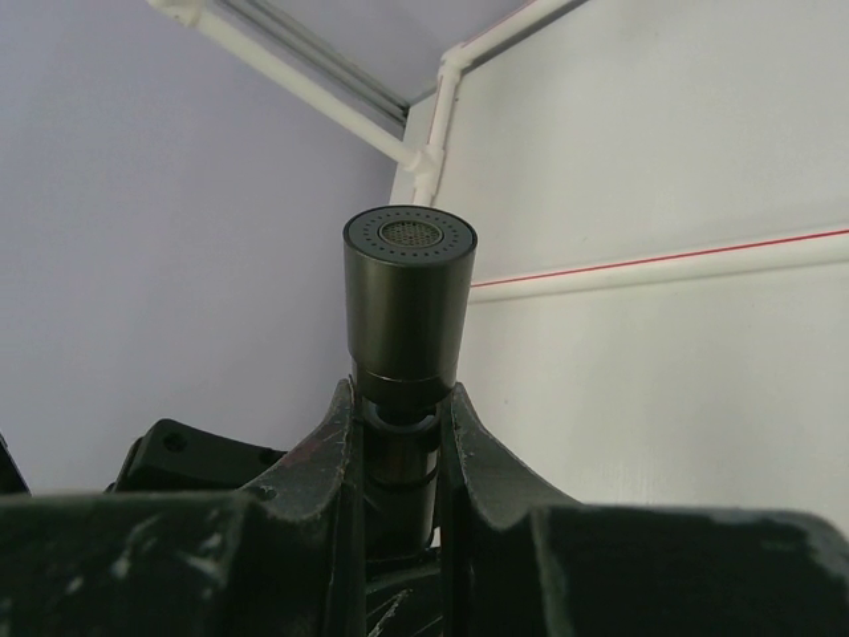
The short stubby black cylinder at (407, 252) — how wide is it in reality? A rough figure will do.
26 millimeters
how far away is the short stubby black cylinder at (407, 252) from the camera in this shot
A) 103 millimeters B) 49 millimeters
A)
